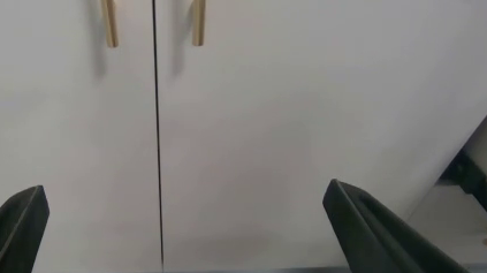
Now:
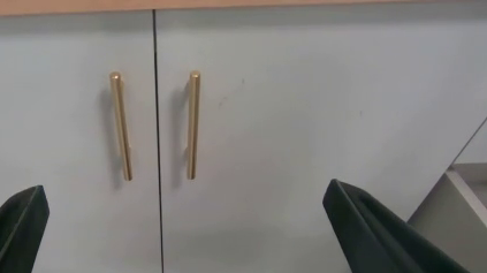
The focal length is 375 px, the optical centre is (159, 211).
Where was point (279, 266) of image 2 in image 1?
[302, 206]
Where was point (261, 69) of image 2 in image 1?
out of view
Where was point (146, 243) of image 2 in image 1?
[140, 168]
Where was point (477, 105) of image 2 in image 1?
out of view
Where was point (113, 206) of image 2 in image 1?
[96, 107]
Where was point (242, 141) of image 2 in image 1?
out of view
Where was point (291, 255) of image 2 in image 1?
[318, 189]
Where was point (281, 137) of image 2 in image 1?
out of view
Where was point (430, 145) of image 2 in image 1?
out of view
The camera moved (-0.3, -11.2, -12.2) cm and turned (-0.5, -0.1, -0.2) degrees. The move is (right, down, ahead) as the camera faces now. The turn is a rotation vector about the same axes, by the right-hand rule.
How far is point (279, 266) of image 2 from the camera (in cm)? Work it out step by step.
Same point in image 1: (302, 206)
Lens distortion: small
Without the rotation = (302, 206) rotated by (0.5, 0.1, 0.2) degrees = (303, 203)
Disparity in y = 203 − 266 = -63 px
Pixels from centre = 203 − 211 = -8 px
Depth = (focal length × move down − pixels from centre × move ahead) / disparity = (375 × (-11.2) − (-8) × (-12.2)) / (-63) = (-4200 − 97.6) / (-63) = -4297.6 / (-63) = 68.2 cm
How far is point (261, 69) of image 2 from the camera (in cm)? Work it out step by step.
Same point in image 1: out of view, so can't triangulate
Depth by eye ≈ 38.1 cm
